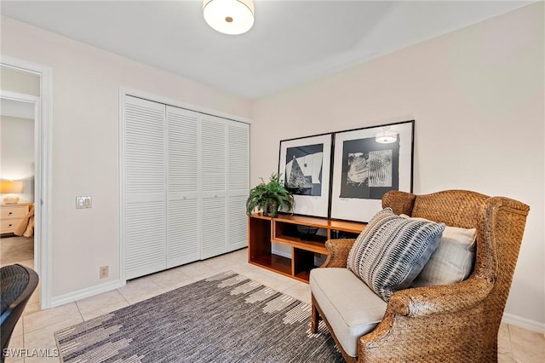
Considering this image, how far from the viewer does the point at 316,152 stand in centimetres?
295

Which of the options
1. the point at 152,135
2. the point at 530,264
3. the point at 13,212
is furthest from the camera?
the point at 13,212

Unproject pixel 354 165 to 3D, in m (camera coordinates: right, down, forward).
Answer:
(0.91, -0.17, 2.61)

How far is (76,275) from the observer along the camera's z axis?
2205 millimetres

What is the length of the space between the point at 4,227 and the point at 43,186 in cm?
394

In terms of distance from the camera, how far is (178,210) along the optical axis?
3.00 m

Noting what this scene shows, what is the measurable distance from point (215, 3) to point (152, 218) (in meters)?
2.26

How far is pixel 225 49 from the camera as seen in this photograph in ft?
7.73

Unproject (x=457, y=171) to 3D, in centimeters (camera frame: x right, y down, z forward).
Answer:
(159, -8, 203)

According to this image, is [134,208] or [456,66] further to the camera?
[134,208]

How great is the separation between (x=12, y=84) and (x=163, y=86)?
1378mm

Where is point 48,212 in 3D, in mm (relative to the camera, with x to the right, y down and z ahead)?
(-1958, 272, 2062)

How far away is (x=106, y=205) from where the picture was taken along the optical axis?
7.86 ft

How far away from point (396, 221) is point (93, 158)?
2699mm

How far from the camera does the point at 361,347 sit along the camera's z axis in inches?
38.9

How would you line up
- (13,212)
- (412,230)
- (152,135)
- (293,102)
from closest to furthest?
(412,230), (152,135), (293,102), (13,212)

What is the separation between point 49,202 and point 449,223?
312 cm

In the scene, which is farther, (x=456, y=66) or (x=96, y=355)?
(x=456, y=66)

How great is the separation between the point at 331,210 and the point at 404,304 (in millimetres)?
1809

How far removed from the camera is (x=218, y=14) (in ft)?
5.19

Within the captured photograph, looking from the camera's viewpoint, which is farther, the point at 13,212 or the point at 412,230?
the point at 13,212

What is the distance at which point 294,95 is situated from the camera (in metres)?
3.25

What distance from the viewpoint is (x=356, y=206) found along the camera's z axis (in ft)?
8.34
